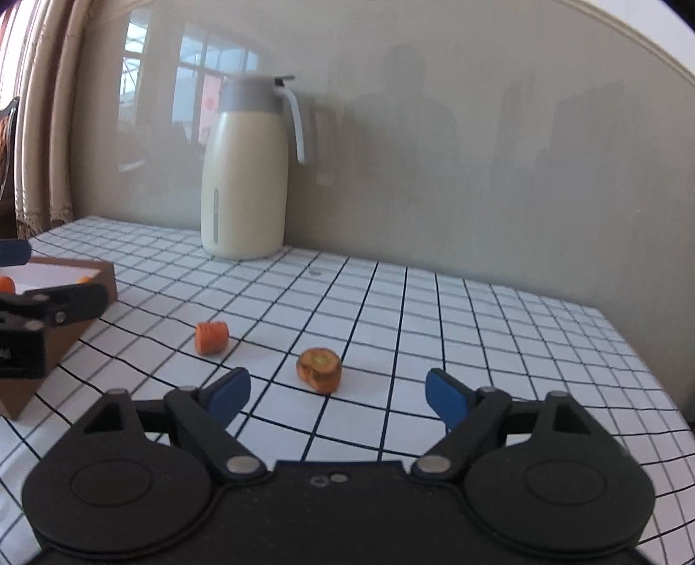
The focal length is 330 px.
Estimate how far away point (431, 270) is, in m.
0.514
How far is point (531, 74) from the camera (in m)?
0.348
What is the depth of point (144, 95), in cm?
49.0
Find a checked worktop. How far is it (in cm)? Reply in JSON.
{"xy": [478, 330], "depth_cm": 35.3}
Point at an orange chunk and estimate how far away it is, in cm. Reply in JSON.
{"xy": [212, 337], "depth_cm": 25.4}
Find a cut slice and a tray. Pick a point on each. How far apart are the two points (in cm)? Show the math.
Cut slice: pixel (319, 364), depth ≈ 23.7 cm
Tray: pixel (65, 270), depth ≈ 29.3 cm
Gap across the image ≈ 33.4 cm
Depth gap = 29.3 - 23.7 = 5.6 cm
Distance = sqrt(gap across the image^2 + depth gap^2) = sqrt(33.4^2 + 5.6^2) = 33.9 cm
